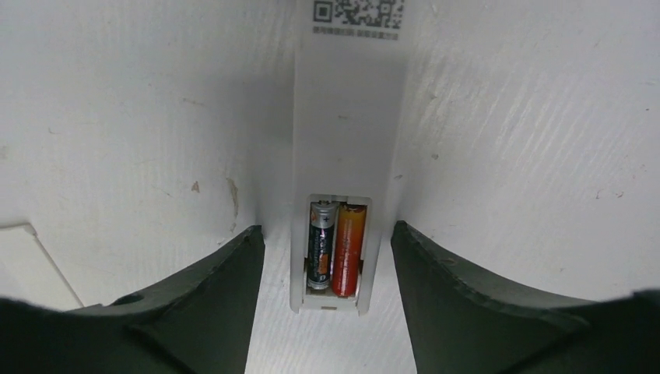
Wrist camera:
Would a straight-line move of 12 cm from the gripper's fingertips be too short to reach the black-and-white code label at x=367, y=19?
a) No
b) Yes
a)

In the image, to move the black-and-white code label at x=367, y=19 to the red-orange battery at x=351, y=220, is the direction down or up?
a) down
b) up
a)

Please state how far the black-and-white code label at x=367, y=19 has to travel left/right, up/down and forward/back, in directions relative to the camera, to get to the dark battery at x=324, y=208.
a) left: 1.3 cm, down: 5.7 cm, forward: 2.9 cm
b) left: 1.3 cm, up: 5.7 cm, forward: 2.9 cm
a)

